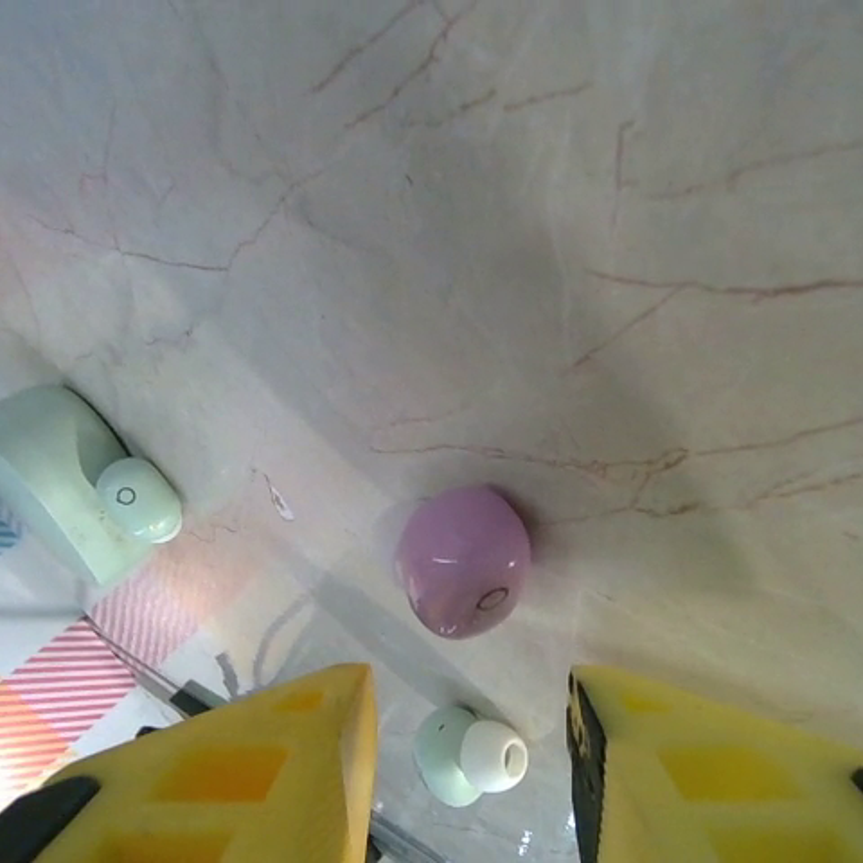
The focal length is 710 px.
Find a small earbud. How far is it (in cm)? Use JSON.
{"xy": [141, 502], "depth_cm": 16.8}
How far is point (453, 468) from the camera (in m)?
0.090
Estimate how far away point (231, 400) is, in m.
0.121
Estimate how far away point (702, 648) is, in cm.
8.0
